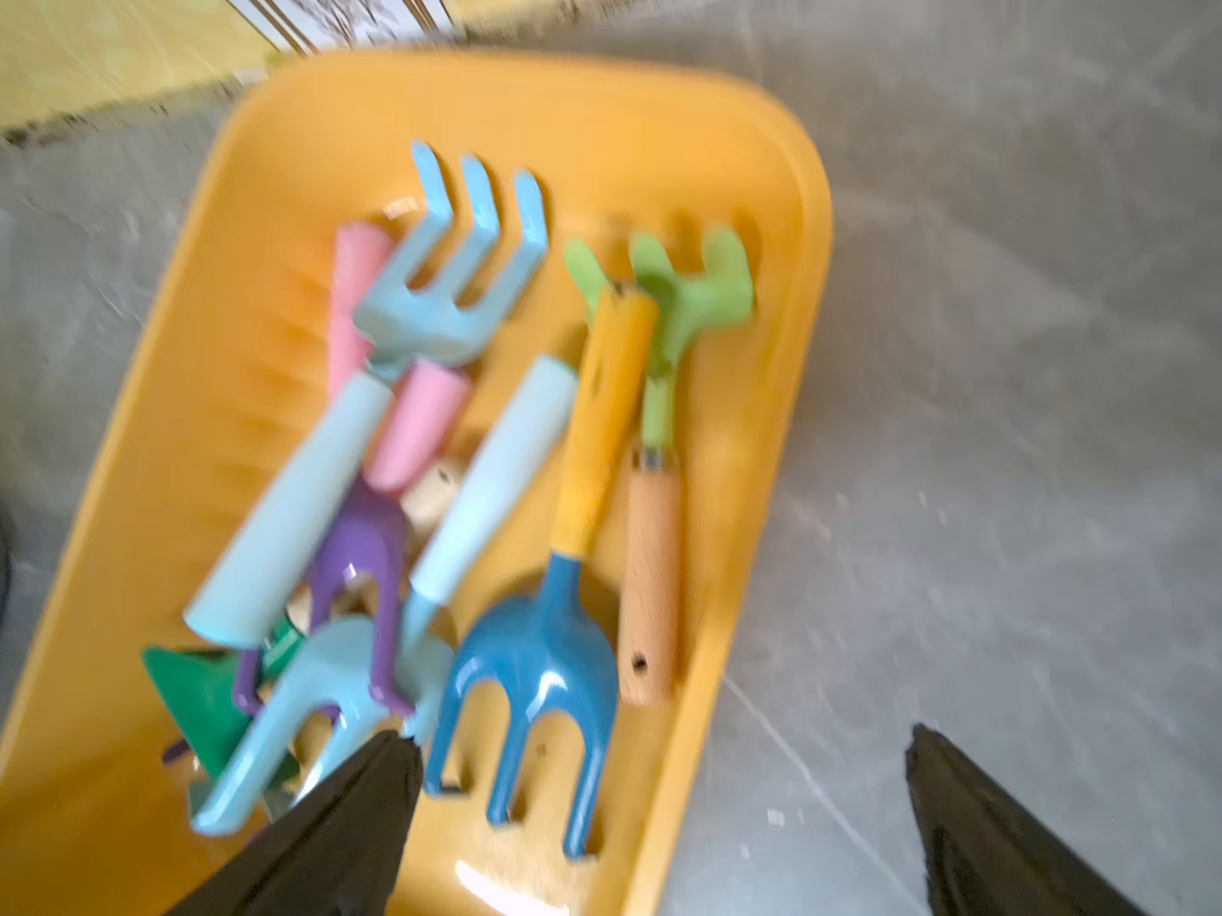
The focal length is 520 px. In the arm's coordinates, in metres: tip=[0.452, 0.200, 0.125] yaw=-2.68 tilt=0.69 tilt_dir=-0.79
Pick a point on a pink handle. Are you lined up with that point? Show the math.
Pink handle: pixel (433, 391)
Spot straight below the gripper: (721, 657)
Gap right in the image ≈ -0.116 m
Gap up in the image ≈ 0.100 m
Image right, in the arm's axes = (cos(yaw), sin(yaw)) = (cos(-2.68), sin(-2.68)) = (-0.895, -0.445)
Image up, in the arm's axes = (-sin(yaw), cos(yaw)) = (0.445, -0.895)
Move = gap right × image right + gap up × image up = -0.116 × (-0.895, -0.445) + 0.100 × (0.445, -0.895) = (0.148, -0.038) m
Target = tip + move = (0.452, 0.200) + (0.148, -0.038) = (0.600, 0.162) m
Distance to move = √(0.148² + (-0.038)²) = 0.153 m
Lined up (within 0.02 m)? 0.153 ≥ 0.02, so no
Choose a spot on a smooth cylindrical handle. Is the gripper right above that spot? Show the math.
Smooth cylindrical handle: pixel (233, 612)
Spot straight below the gripper: (721, 657)
Gap right in the image ≈ -0.166 m
Gap up in the image ≈ 0.016 m
Image right, in the arm's axes = (cos(yaw), sin(yaw)) = (cos(-2.68), sin(-2.68)) = (-0.895, -0.445)
Image up, in the arm's axes = (-sin(yaw), cos(yaw)) = (0.445, -0.895)
Move = gap right × image right + gap up × image up = -0.166 × (-0.895, -0.445) + 0.016 × (0.445, -0.895) = (0.156, 0.060) m
Target = tip + move = (0.452, 0.200) + (0.156, 0.060) = (0.608, 0.260) m
Distance to move = √(0.156² + 0.060²) = 0.167 m
Lined up (within 0.02 m)? 0.167 ≥ 0.02, so no
